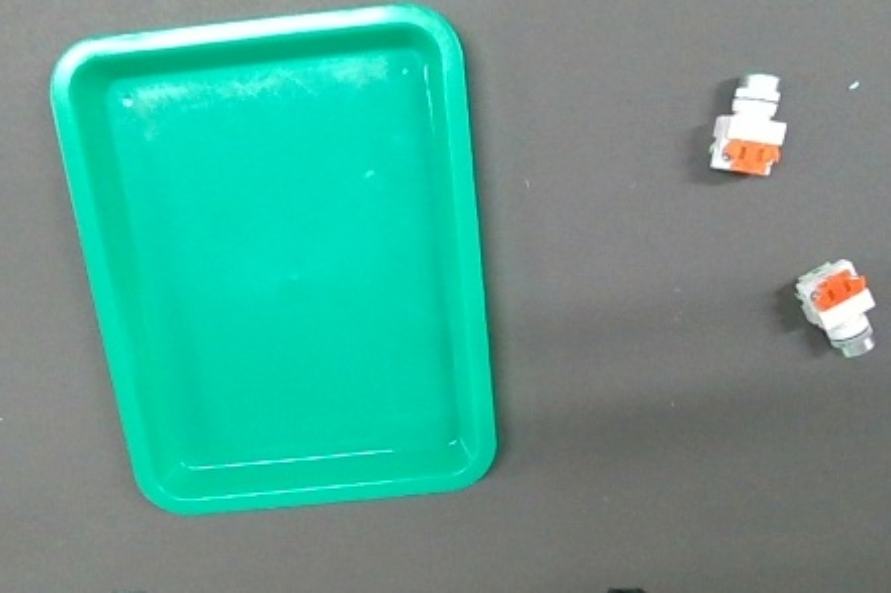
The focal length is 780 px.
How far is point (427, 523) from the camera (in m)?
0.606
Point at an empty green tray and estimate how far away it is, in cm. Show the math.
Position in the image: (274, 260)
Edges: (251, 21), (304, 505)
Span in the image = √((304 - 251)² + (505 - 21)²) = 487 px
Physical span ≈ 33.1 cm
Distance from the camera = focal length · physical span / span in the image = 780 · 33.1 / 487 = 53.0 cm
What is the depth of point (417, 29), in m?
0.483
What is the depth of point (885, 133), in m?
0.528
